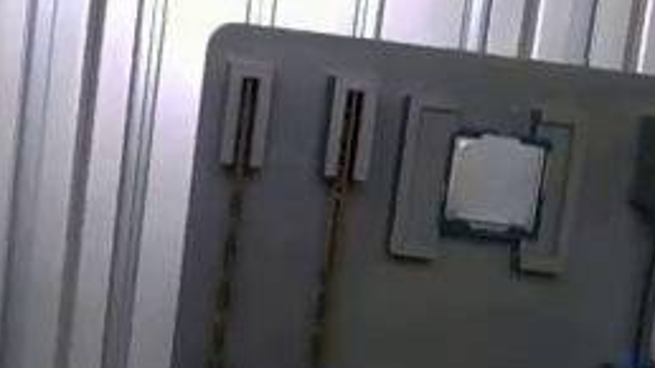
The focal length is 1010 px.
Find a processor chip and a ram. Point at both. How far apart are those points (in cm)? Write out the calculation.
Processor chip: at (496, 184), depth ≈ 35.2 cm
Ram: at (224, 257), depth ≈ 36.2 cm
Offset in the image plane ≈ 9.9 cm
Depth offset = 36.2 - 35.2 = 1.0 cm
Distance = √(offset in the image plane² + depth offset²) = √(9.9² + 1.0²) = 10.0 cm
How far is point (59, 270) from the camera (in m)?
0.370
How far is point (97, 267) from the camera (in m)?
0.370
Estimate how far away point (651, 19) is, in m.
0.365
